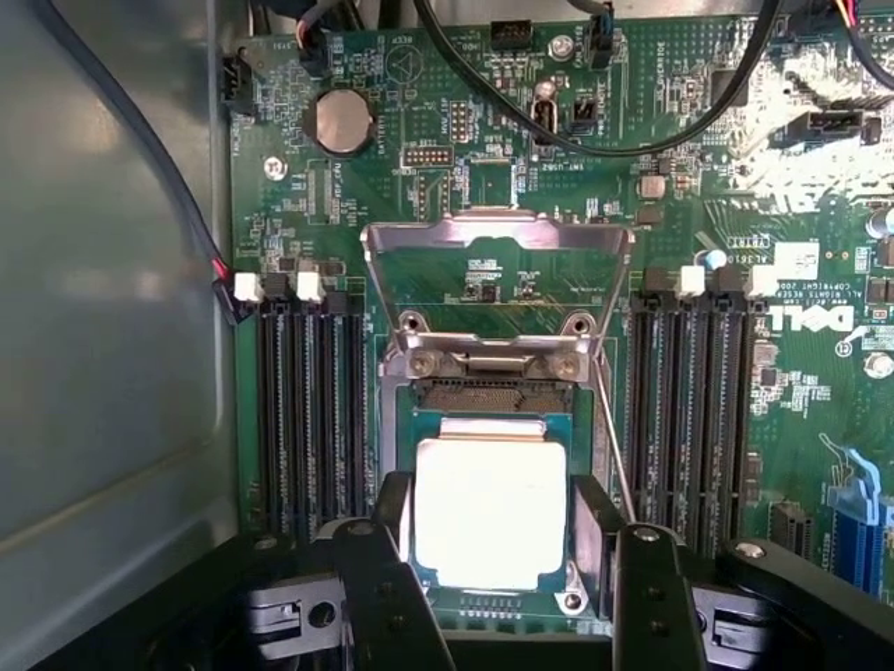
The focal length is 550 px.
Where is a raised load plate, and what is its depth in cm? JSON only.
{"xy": [492, 221], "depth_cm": 12.1}
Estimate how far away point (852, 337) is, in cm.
17.3
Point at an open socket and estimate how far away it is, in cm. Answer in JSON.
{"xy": [481, 397], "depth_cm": 16.8}
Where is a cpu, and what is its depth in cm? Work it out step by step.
Position in the image: (489, 510)
Edge pixels: (491, 441), (491, 589)
Size in the image = 589 - 441 = 148 px
Actual size ≈ 4.0 cm
Distance from the camera = focal length × actual size / size in the image = 550 × 4.0 / 148 = 14.9 cm
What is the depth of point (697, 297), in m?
0.16
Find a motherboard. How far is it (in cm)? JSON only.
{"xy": [421, 112], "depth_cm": 18.1}
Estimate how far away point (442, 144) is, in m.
0.18
